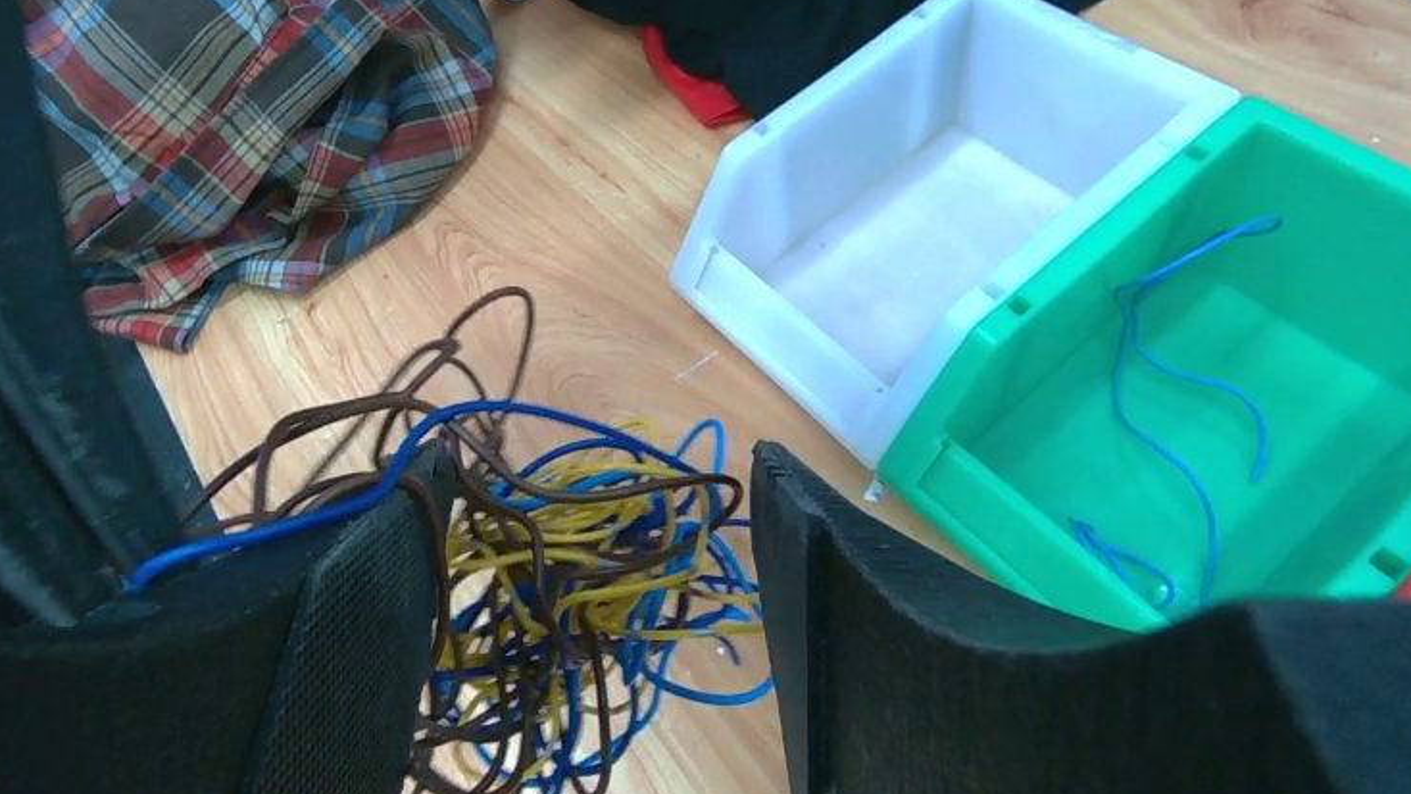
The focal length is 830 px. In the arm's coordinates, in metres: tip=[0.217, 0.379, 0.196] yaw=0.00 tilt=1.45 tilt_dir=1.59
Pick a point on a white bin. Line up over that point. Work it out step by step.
White bin: at (929, 172)
Where the gripper would land: (714, 683)
Gap right in the image ≈ 0.116 m
Gap up in the image ≈ 0.227 m
Image right, in the arm's axes = (cos(yaw), sin(yaw)) = (cos(0.00), sin(0.00)) = (1.000, 0.000)
Image up, in the arm's axes = (-sin(yaw), cos(yaw)) = (0.000, 1.000)
Move = gap right × image right + gap up × image up = 0.116 × (1.000, 0.000) + 0.227 × (0.000, 1.000) = (0.116, 0.227) m
New position = tip + move = (0.217, 0.379) + (0.116, 0.227) = (0.333, 0.606) m
Length of the move = √(0.116² + 0.227²) = 0.255 m
Lined up before the move (within 0.02 m)? 0.255 ≥ 0.02, so no
